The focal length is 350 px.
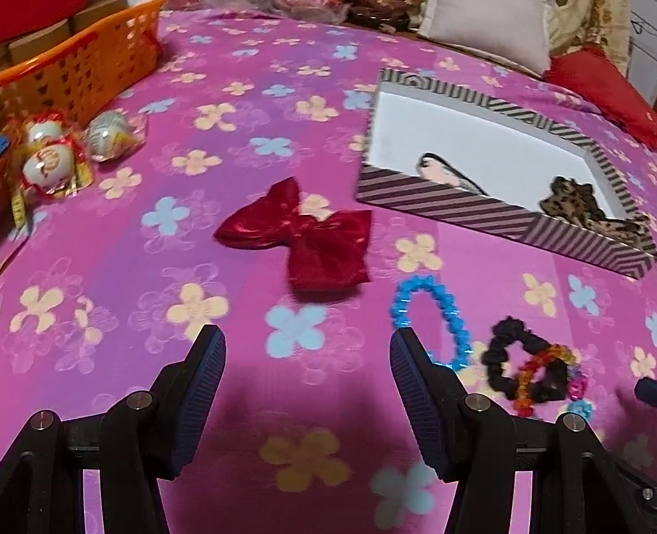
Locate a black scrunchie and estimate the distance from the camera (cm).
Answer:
[521,360], 20.5 cm

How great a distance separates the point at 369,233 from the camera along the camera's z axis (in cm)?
23.6

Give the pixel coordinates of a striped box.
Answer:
(447, 210)

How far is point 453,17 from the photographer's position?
2.398 ft

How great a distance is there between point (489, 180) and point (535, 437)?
0.997ft

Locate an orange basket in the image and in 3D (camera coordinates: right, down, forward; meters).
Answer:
(79, 62), at (-0.270, -0.223, 0.260)

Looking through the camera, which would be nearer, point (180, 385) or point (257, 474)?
point (180, 385)

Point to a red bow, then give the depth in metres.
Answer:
(305, 238), 0.222 metres

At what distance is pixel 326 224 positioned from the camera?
0.763 ft

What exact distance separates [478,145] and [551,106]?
32.8 centimetres

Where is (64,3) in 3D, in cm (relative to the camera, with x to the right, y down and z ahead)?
(-29.6, -29.9, 22.1)

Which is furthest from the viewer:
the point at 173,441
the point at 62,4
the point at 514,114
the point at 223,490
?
the point at 514,114

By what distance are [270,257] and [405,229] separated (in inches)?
4.13

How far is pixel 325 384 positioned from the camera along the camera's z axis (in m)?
0.186

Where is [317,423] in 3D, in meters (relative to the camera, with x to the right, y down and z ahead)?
(-0.005, 0.083, 0.172)

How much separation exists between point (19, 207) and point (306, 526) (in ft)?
1.034

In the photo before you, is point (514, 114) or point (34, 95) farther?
point (514, 114)

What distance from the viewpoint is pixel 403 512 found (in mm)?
145

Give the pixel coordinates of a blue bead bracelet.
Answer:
(430, 320)

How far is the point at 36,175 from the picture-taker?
217 millimetres

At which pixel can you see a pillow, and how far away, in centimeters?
(487, 11), 71.1 centimeters

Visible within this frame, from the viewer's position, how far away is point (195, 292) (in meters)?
0.211

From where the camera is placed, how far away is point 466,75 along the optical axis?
0.510m
